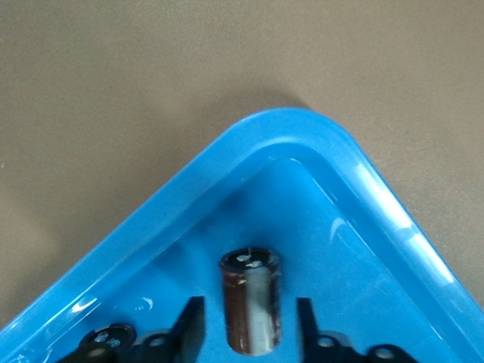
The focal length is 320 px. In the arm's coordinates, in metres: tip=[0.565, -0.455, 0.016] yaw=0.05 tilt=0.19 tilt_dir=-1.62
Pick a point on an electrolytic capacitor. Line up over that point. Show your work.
Electrolytic capacitor: pixel (249, 302)
Going straight down, the gripper lands at: (249, 326)
Error right in the image ≈ 0.002 m
Error up in the image ≈ 0.018 m
Image right, in the arm's axes = (cos(yaw), sin(yaw)) = (cos(0.05), sin(0.05)) = (0.999, 0.050)
Image up, in the arm's axes = (-sin(yaw), cos(yaw)) = (-0.050, 0.999)
Move = error right * image right + error up * image up = 0.002 * (0.999, 0.050) + 0.018 * (-0.050, 0.999) = (0.001, 0.018) m
New position = tip + move = (0.565, -0.455) + (0.001, 0.018) = (0.566, -0.437) m
Length of the move = sqrt(0.001^2 + 0.018^2) = 0.018 m
Lined up before moving (within 0.02 m)? 0.018 < 0.02, so yes
